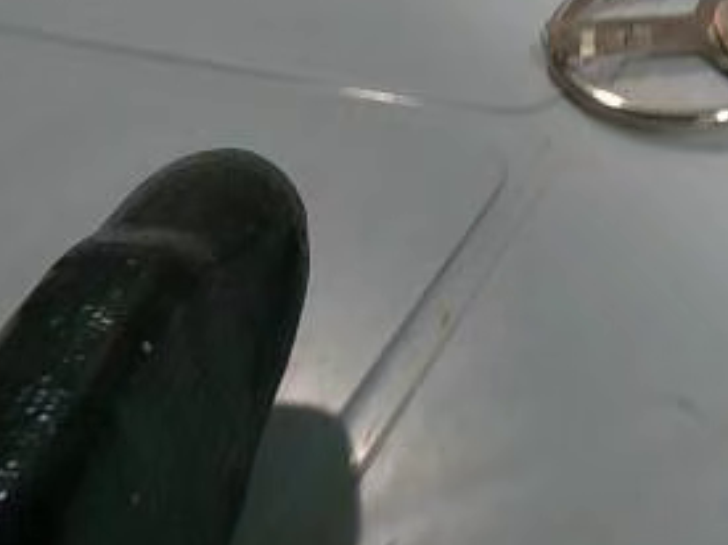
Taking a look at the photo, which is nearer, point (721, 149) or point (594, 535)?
point (594, 535)

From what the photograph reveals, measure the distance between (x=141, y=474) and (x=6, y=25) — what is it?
0.110m

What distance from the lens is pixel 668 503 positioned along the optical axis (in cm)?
9.8

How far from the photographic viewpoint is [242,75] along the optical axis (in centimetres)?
15.2

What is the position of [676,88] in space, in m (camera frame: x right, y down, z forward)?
(0.042, -0.025, 0.141)

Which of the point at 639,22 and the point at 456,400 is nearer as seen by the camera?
the point at 456,400

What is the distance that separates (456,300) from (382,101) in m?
0.037

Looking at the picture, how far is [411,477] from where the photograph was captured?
0.105 metres

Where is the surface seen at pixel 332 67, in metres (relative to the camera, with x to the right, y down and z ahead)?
(-0.004, -0.028, 0.150)

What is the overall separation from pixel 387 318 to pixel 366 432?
0.014m

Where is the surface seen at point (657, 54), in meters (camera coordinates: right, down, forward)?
(0.041, -0.031, 0.147)

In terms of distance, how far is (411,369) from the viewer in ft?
0.373

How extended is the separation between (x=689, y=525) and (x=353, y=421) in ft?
0.111

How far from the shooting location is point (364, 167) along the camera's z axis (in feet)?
0.446

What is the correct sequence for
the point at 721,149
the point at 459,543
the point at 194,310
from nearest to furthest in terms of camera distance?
the point at 194,310 < the point at 459,543 < the point at 721,149

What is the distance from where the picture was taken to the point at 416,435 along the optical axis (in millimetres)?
108

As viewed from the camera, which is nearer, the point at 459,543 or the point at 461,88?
the point at 459,543

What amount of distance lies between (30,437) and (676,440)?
61mm

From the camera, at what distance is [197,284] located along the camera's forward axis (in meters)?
0.079

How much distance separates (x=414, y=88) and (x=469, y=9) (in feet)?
0.070

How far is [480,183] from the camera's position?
0.131 m

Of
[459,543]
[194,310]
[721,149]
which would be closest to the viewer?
[194,310]

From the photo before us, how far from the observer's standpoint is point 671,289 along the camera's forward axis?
0.382ft
